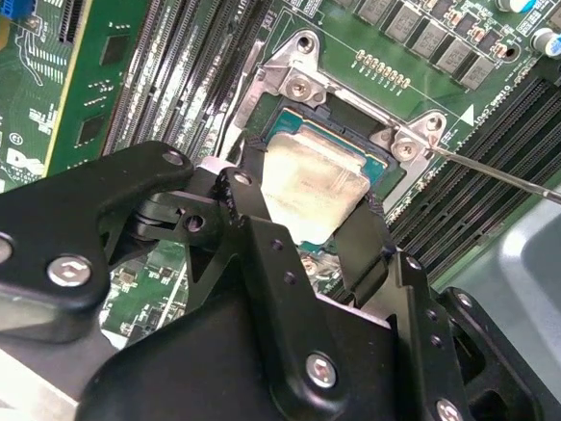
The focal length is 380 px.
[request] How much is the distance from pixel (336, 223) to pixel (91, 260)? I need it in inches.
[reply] approx 4 inches
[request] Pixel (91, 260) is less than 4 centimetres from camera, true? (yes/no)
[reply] No.
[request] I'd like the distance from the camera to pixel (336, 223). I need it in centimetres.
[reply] Around 15 centimetres.
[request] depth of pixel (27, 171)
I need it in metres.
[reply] Around 0.16 metres.
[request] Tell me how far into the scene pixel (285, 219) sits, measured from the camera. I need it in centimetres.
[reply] Its depth is about 15 centimetres.
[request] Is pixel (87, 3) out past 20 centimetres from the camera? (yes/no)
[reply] No.
